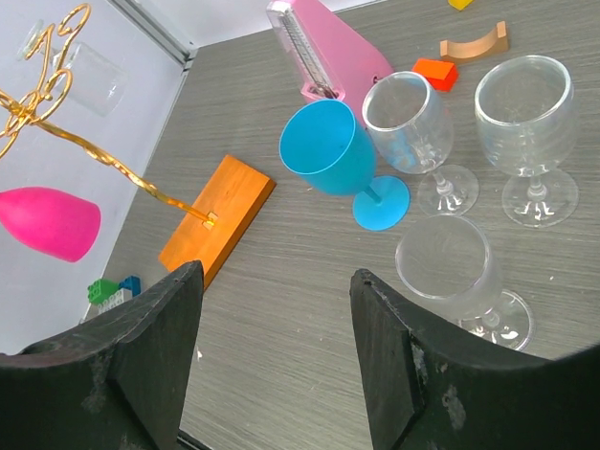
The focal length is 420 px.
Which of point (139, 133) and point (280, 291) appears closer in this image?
point (280, 291)

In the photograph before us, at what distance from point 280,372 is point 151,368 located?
443mm

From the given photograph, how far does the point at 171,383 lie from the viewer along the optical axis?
0.108 metres

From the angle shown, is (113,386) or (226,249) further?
(226,249)

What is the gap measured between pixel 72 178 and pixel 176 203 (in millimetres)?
368

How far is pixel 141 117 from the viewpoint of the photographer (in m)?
0.920

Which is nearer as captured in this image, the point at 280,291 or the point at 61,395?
the point at 61,395

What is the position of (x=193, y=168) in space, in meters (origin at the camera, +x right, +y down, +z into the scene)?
(-0.198, -0.106, 0.762)

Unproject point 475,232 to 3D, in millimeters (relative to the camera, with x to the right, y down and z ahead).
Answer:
(99, 4, 238)

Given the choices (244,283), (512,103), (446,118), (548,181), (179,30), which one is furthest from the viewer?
(179,30)

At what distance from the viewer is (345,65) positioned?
523mm

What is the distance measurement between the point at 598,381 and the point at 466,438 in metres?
0.029

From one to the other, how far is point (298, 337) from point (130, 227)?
45.5cm

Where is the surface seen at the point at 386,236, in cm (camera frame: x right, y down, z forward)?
(10.3, 1.4, 50.4)

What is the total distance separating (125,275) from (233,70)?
17.63 inches

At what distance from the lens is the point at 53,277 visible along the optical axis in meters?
0.791

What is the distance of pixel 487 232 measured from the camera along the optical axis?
17.49 inches

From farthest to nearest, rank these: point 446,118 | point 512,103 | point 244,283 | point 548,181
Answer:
1. point 244,283
2. point 548,181
3. point 446,118
4. point 512,103

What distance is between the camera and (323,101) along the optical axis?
1.341 feet

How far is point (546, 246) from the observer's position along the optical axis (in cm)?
41.0

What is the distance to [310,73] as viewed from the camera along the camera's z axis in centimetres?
54.2

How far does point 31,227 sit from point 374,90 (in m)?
0.398

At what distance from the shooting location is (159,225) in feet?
2.471
